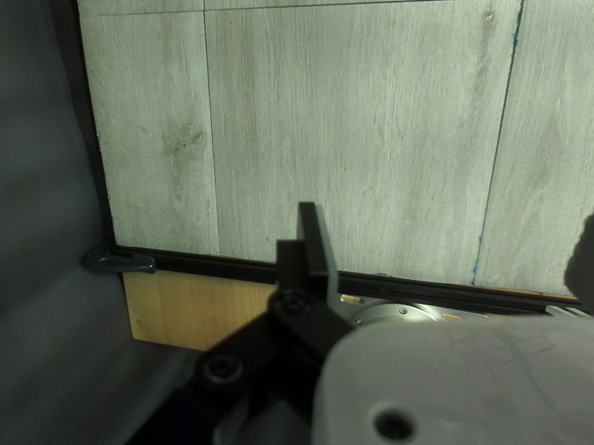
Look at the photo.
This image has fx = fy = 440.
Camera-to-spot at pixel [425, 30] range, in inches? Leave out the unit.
17.1
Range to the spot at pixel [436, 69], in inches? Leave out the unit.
17.5
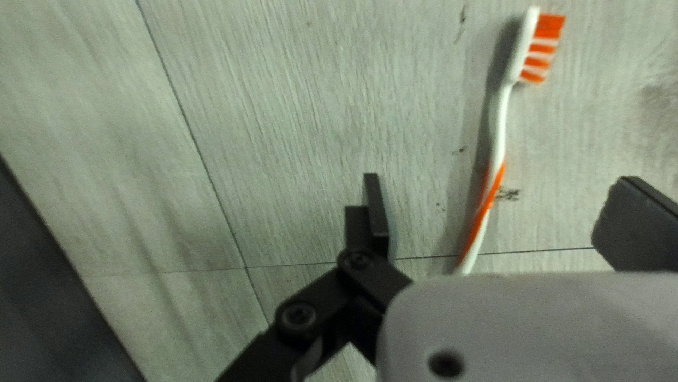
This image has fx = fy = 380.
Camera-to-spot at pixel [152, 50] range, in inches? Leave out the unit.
8.3
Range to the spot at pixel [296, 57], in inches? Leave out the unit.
7.8
